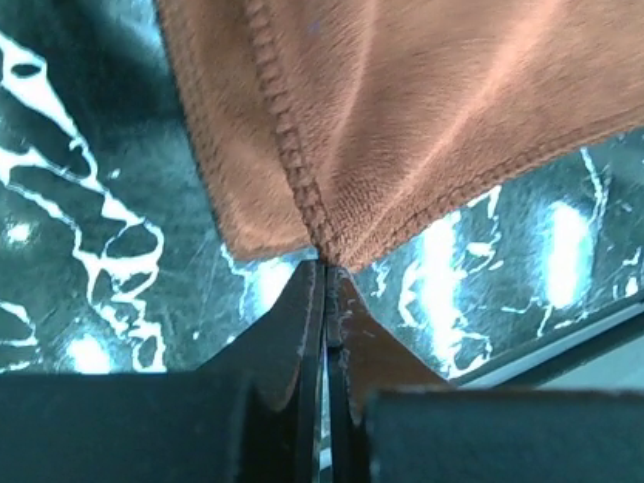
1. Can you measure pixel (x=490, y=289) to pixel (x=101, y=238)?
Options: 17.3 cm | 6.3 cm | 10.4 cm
17.3 cm
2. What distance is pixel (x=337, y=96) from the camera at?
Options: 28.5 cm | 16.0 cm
16.0 cm
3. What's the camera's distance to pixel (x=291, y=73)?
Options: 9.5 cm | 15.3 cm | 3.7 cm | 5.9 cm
15.3 cm
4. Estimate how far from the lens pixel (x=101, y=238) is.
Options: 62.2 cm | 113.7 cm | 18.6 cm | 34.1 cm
18.6 cm
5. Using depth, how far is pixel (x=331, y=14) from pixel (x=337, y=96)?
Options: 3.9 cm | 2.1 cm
2.1 cm
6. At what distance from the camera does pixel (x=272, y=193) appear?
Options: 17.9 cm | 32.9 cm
17.9 cm
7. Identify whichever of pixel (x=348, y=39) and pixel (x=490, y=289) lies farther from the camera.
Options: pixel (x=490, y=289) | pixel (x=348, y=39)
pixel (x=490, y=289)
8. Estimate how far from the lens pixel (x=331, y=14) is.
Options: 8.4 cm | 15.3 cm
15.3 cm
